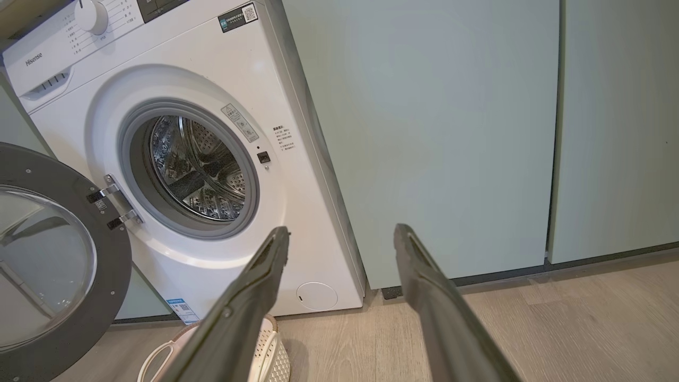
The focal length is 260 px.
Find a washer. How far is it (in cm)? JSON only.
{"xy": [161, 89], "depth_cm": 49.0}
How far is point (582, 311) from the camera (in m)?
0.552
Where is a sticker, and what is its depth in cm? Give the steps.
Pixel: (229, 110)
Opposite edges: (225, 106), (255, 139)
Size in pixels = √((255 − 225)² + (139 − 106)²) = 45 px
Physical size ≈ 8.2 cm
Distance from the camera = focal length × physical size ÷ size in pixels = 260 × 8.2 ÷ 45 = 47.4 cm
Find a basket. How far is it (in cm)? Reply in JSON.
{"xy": [265, 364], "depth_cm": 48.9}
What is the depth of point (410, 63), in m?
0.428
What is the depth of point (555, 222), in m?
0.541
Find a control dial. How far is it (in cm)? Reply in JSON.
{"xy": [86, 20], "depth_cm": 42.8}
